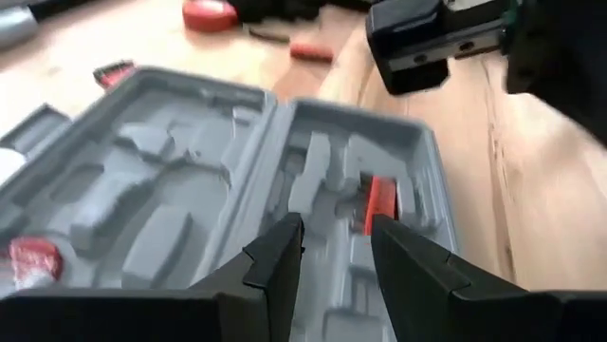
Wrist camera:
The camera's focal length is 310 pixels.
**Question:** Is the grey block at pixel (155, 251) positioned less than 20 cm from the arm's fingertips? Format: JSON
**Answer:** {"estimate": true}

